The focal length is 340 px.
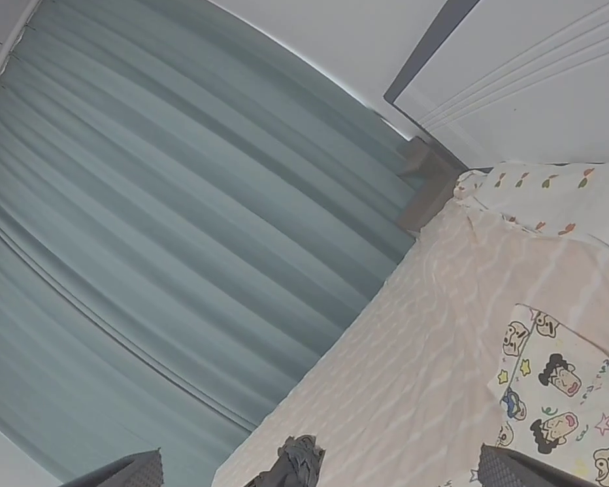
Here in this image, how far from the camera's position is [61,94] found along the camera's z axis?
1565 millimetres

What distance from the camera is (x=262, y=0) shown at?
1125mm

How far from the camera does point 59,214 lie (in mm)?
1642

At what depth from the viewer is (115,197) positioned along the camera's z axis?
63.82 inches

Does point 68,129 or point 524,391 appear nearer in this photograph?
point 524,391

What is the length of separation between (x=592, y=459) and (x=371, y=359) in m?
0.762

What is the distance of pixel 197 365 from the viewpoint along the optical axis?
1711 millimetres

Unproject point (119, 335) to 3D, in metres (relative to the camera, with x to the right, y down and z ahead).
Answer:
(-1.045, 0.494, 1.706)

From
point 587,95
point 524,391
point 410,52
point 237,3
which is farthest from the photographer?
point 237,3

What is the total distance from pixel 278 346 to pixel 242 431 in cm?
60.3

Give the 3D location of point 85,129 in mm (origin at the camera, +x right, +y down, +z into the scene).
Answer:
(-1156, -628, 1587)

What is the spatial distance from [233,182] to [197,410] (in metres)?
1.285

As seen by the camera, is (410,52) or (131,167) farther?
(131,167)

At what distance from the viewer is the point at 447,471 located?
433 mm

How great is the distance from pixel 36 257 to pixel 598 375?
7.739 ft

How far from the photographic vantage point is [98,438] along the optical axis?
1.817 m

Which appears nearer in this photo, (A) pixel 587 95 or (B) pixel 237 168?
(A) pixel 587 95

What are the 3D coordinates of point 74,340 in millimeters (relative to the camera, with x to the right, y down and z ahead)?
(-1382, 544, 1723)

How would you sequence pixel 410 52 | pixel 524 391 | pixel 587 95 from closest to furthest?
pixel 524 391
pixel 587 95
pixel 410 52

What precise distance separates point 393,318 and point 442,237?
0.330 metres

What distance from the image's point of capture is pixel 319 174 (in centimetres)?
159.2

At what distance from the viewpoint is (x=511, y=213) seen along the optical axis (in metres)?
0.637

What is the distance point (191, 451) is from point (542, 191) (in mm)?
2186
